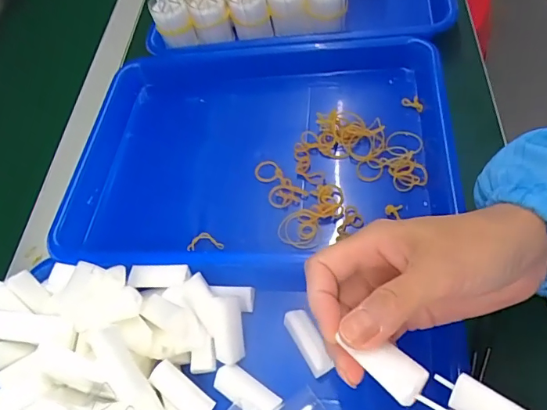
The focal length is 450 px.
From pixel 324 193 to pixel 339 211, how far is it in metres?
0.020

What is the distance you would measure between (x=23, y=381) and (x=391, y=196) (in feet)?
1.001

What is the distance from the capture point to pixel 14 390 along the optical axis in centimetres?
30.6

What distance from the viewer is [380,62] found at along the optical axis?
0.451 meters

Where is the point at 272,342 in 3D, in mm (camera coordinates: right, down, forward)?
(-1, 100, 326)

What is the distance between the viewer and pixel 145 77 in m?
0.485

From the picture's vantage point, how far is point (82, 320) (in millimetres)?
310

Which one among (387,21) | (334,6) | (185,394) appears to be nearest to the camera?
(185,394)

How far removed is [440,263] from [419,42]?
28.5cm

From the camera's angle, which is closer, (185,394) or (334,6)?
(185,394)

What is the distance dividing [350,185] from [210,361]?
0.182m

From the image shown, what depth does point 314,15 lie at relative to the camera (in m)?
0.459

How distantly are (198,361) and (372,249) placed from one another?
15.1 cm

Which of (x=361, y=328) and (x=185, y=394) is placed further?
(x=185, y=394)

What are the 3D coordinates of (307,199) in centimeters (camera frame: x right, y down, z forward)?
(3.0, -0.4, 38.4)

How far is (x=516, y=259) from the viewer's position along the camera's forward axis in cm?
23.2

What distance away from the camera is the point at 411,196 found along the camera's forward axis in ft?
1.201

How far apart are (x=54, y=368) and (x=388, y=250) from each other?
23.8cm

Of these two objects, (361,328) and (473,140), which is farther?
(473,140)

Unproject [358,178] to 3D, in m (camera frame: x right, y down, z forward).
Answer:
(0.074, -0.023, 0.387)

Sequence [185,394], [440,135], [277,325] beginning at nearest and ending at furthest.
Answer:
1. [185,394]
2. [277,325]
3. [440,135]

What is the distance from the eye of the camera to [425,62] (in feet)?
1.431

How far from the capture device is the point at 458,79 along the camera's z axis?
458 millimetres
